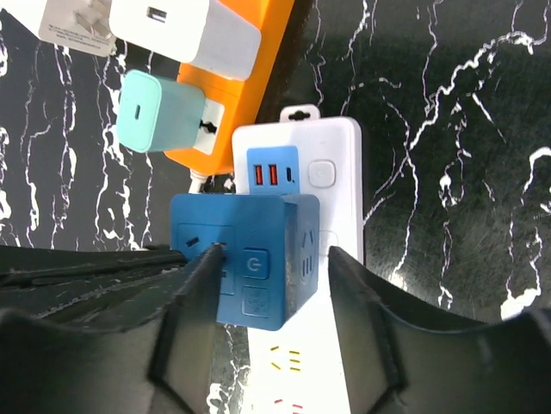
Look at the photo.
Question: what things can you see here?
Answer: there's a blue cube-shaped block, a white power strip, an orange strip, a teal plug-in block and a white one, all on a dark marbled surface.

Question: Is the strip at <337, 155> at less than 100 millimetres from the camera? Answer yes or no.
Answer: No.

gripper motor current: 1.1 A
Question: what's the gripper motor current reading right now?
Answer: 1.1 A

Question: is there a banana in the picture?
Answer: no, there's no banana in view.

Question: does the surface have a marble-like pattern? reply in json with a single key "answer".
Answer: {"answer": "yes"}

